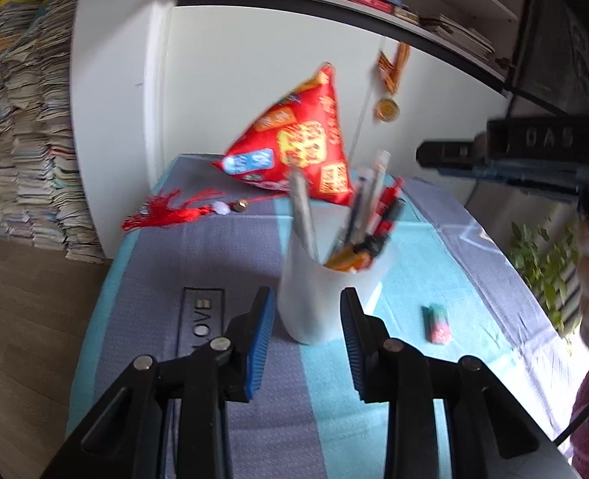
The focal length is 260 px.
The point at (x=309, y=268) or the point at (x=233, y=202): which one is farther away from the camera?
the point at (x=233, y=202)
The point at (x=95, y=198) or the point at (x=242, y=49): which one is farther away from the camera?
the point at (x=95, y=198)
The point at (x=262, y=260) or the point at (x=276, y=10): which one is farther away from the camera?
the point at (x=276, y=10)
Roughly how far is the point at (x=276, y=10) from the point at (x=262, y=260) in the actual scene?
around 55.4 centimetres
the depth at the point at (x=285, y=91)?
around 56.1 centimetres
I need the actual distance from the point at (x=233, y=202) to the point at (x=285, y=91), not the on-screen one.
around 37.9 centimetres
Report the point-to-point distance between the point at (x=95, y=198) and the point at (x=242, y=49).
around 57.3 centimetres
